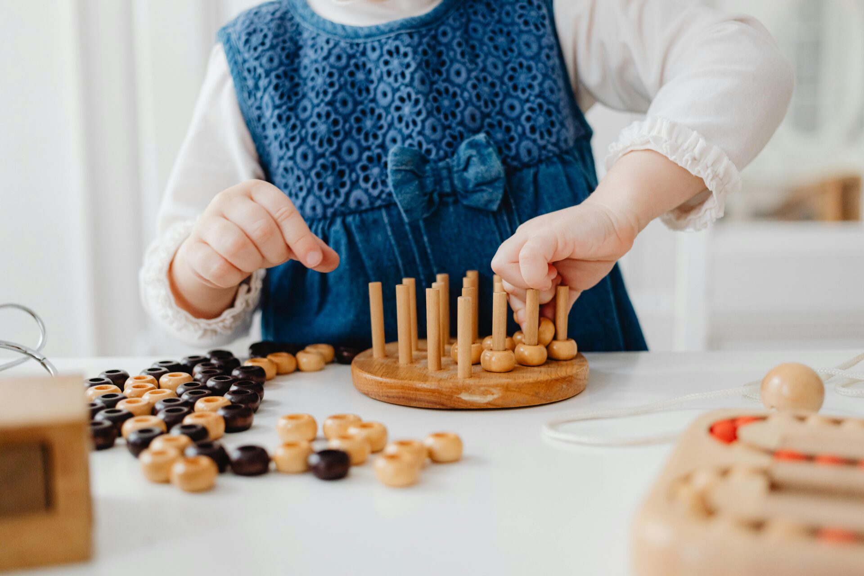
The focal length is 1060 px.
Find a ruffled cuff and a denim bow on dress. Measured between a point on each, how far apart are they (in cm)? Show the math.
Ruffled cuff: at (689, 159), depth: about 68.5 cm
Denim bow on dress: at (446, 178), depth: about 77.5 cm
Gap in the image plane: about 15.5 cm
Depth gap = 77.5 - 68.5 = 9.0 cm
Straight-line distance = sqrt(gap in the image plane^2 + depth gap^2) = sqrt(15.5^2 + 9.0^2) = 17.9 cm
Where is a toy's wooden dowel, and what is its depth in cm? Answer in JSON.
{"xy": [433, 329], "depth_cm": 61.1}
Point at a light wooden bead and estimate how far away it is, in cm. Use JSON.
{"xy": [792, 388], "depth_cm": 53.7}
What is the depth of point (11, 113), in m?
1.02
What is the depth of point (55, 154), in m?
1.07
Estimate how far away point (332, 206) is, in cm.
78.7
